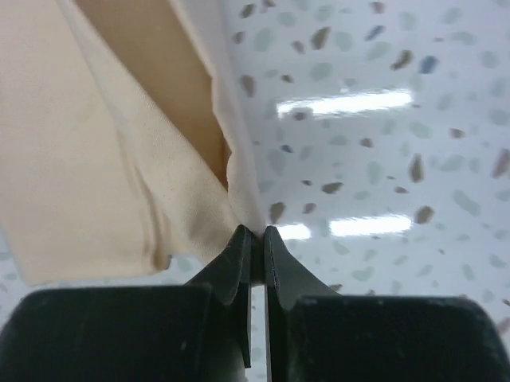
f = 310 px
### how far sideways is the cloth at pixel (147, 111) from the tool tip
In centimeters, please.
6.3 centimeters to the left, approximately.

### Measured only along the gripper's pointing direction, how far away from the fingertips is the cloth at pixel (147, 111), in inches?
Around 2.7 inches forward.

